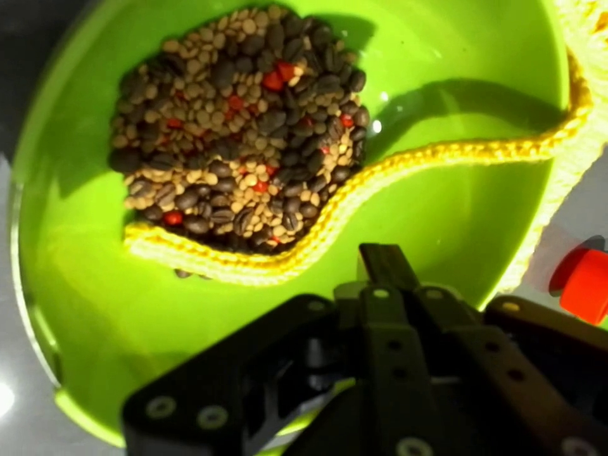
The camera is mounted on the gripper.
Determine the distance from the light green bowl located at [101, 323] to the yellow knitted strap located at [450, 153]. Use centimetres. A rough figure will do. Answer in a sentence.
The light green bowl located at [101, 323] and the yellow knitted strap located at [450, 153] sit about 15 cm from each other.
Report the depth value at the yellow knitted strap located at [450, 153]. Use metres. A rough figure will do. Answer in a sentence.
The range from the camera to the yellow knitted strap located at [450, 153] is 0.18 m.
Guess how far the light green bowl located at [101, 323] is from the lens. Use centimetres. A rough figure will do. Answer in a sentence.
Looking through the camera, the light green bowl located at [101, 323] is about 17 cm away.
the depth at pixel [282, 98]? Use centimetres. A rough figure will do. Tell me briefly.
The camera sees pixel [282, 98] at a depth of 20 cm.
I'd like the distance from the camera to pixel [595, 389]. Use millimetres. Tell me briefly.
Measured from the camera, pixel [595, 389] is 103 mm away.
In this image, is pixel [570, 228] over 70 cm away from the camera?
nope
